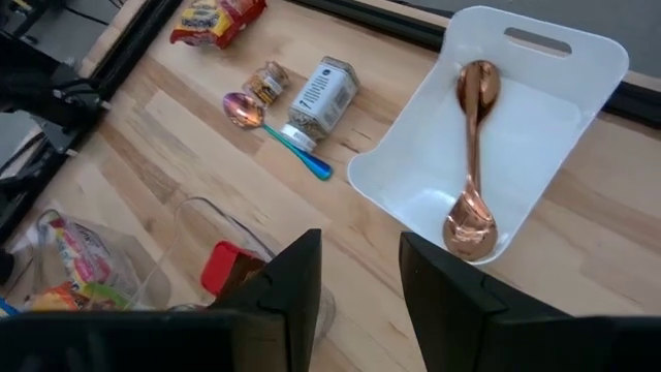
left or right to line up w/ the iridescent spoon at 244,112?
Left
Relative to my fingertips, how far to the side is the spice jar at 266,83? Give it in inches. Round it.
Left by 4in
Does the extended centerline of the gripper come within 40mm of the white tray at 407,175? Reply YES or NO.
NO
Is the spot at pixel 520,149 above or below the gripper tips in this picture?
Above
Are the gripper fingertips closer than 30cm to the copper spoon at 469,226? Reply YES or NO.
YES
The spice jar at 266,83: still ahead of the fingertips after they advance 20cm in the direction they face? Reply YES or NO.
YES
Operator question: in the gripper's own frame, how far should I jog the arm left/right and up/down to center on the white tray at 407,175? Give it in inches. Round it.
Right by 3in, down by 2in
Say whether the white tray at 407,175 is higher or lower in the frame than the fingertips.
Higher
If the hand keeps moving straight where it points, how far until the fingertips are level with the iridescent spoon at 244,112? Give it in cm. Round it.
36cm
